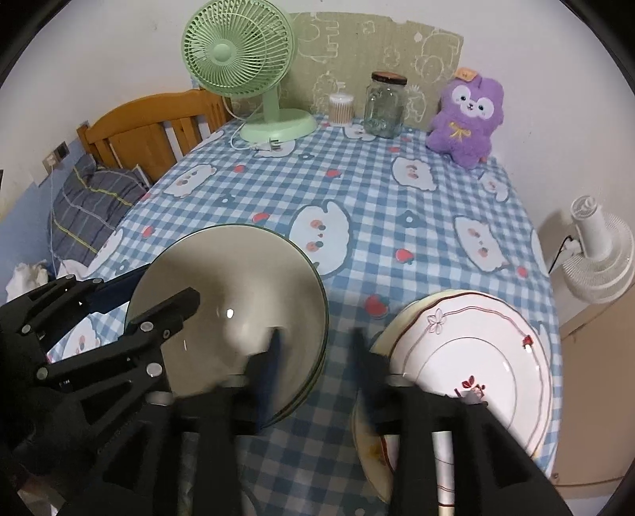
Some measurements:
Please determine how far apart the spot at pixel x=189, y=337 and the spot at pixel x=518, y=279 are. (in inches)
About 14.9 inches
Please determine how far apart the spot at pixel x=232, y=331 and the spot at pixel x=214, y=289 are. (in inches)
About 1.3 inches
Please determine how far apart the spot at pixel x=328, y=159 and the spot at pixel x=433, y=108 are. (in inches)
About 12.2 inches
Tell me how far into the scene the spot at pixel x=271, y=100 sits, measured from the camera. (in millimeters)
About 411 millimeters
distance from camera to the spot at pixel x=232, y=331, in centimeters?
About 16.9 centimeters
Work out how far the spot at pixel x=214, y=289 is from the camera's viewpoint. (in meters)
About 0.165 meters
